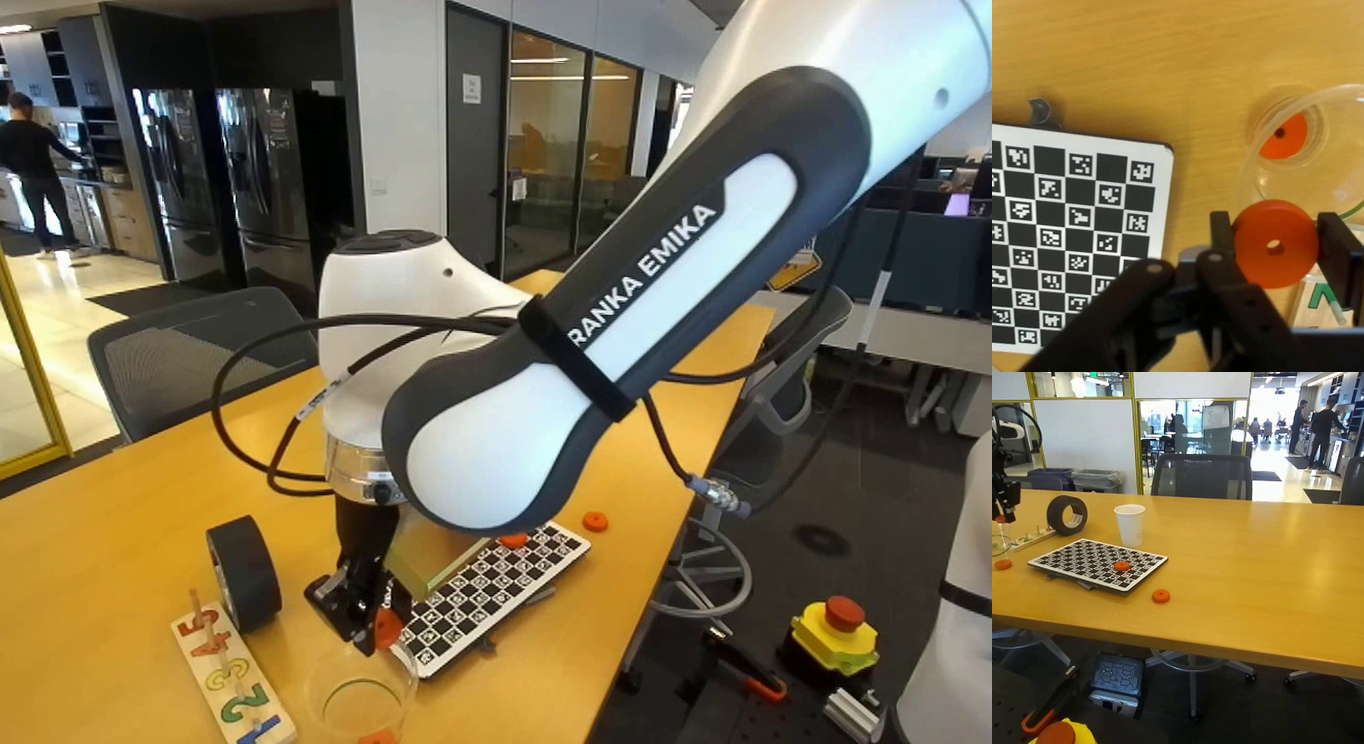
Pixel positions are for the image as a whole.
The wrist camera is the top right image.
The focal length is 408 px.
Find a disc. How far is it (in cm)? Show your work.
Position in the image: (1276, 224)
Endpoints: (1270, 199), (1282, 287)
Size in pixels = √((1282 - 1270)² + (287 - 199)²) = 89 px
True size ≈ 3.7 cm
Distance = focal length × true size / size in pixels = 408 × 3.7 / 89 = 17.0 cm
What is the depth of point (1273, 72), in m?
0.269
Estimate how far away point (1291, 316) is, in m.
0.339
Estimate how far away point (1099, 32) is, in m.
0.256
